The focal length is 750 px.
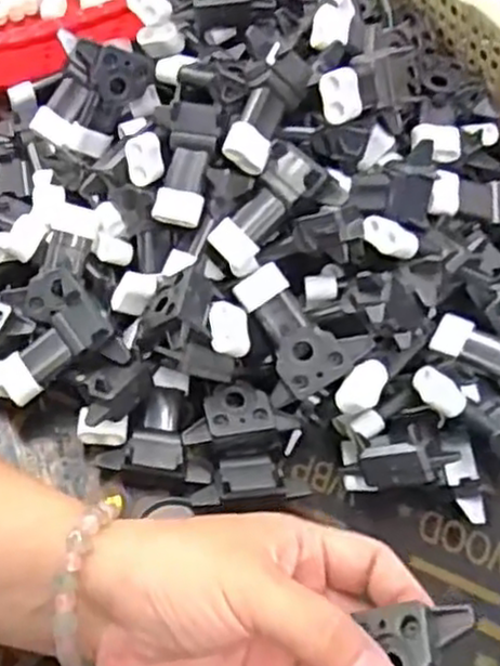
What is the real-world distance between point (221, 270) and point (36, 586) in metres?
0.197

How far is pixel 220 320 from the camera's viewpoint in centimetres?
38.0

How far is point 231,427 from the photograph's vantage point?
39.0 centimetres

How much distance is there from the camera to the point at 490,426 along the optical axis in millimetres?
405

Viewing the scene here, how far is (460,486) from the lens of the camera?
40.3cm

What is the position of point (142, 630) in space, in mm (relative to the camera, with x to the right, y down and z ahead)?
(-42, 110, 287)

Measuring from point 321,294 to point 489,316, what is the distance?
97mm

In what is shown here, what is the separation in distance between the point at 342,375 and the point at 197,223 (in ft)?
0.350

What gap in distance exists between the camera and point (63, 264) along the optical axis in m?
0.402

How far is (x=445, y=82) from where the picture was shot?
1.492ft

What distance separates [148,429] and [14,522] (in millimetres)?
110

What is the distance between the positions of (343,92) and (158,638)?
0.265 meters

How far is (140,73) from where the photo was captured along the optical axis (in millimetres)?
429

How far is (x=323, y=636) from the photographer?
0.281 meters

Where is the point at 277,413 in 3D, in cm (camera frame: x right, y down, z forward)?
(1.1, 4.0, 40.2)

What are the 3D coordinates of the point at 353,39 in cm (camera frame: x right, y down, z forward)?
(5.5, -16.4, 42.7)

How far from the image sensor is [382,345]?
0.407 m

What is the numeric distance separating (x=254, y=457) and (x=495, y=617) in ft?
0.427
